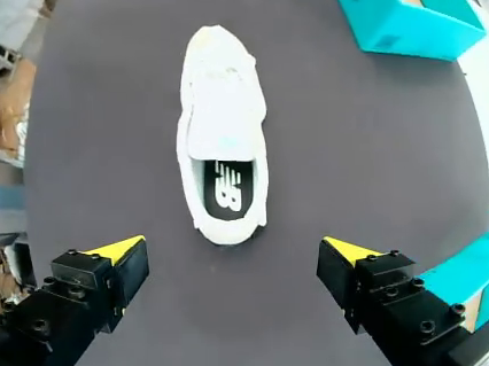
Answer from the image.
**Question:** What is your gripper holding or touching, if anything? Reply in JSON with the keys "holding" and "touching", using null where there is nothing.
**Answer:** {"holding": null, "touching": null}

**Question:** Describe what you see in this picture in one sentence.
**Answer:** A single white shoe with a dark insole lies on a dark grey surface, with turquoise objects at the right edge and two black and yellow gripper fingers in the foreground.

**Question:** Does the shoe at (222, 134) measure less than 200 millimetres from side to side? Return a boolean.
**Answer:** true

